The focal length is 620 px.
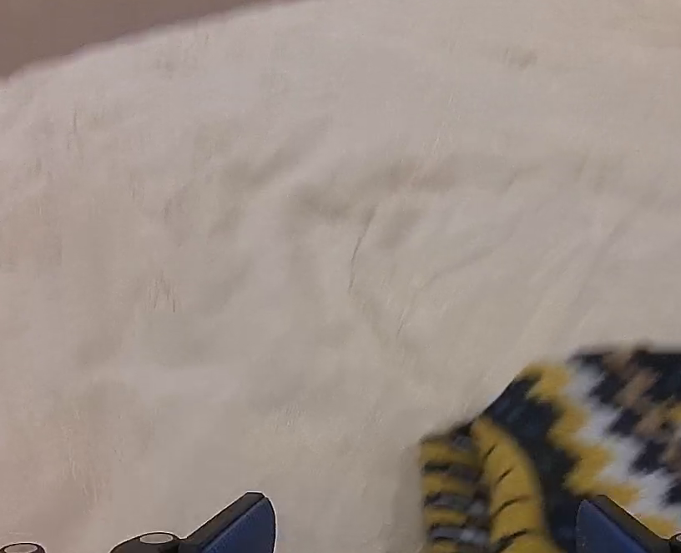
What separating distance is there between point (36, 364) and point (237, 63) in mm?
367

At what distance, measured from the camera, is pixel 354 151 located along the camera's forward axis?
15.86 inches

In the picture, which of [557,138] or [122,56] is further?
[122,56]

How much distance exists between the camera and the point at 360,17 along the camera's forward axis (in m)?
0.672

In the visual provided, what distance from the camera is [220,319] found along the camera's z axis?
265 mm

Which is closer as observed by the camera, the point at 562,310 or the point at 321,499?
the point at 321,499

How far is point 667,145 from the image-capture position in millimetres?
454

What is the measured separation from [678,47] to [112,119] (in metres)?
0.702

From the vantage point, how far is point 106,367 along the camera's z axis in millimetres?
236

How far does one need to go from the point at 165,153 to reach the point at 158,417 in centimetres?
22.7

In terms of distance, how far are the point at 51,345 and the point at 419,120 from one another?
30.3 centimetres

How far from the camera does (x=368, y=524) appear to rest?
182 millimetres

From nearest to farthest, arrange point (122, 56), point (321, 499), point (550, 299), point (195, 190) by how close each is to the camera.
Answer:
point (321, 499) → point (550, 299) → point (195, 190) → point (122, 56)

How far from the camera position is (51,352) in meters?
0.244

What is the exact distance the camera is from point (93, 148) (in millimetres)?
400

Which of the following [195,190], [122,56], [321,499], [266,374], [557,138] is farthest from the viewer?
[122,56]

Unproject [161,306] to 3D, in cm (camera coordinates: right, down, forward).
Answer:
(-8.0, 1.2, 27.2)

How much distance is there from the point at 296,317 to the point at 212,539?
16.3 centimetres

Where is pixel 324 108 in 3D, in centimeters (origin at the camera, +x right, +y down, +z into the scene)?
(-1.4, -12.5, 45.6)

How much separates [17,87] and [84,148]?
0.544 feet

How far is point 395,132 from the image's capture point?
42.9 cm

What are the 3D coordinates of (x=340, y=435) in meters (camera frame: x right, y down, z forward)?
(0.000, 0.054, 0.212)

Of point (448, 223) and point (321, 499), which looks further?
point (448, 223)
